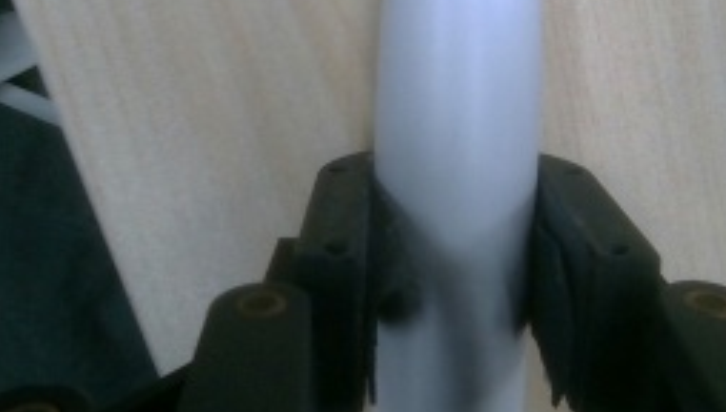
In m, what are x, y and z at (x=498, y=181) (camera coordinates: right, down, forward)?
(0.019, -0.003, 0.087)

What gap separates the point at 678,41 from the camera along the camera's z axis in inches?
4.48

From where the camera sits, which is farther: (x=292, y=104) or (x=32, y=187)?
(x=32, y=187)

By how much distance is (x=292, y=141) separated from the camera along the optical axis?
0.12 metres

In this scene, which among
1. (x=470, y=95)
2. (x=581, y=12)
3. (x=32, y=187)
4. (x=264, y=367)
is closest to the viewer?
(x=264, y=367)

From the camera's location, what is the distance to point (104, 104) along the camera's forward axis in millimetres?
122

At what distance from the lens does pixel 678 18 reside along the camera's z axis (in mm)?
112

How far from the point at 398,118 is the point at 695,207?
0.239 feet

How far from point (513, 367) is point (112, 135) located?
0.09m

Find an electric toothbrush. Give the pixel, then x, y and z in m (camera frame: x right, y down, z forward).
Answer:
[458, 87], at (0.013, -0.016, 0.084)

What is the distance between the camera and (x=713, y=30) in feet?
0.37

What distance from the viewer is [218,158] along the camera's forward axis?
126 mm

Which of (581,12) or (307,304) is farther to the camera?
(581,12)

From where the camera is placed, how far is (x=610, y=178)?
123 millimetres

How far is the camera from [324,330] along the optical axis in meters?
0.08

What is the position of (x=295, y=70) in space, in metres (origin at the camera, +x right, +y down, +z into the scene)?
(-0.013, -0.026, 0.120)

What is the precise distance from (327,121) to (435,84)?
0.141 ft

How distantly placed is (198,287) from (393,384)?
0.183 feet
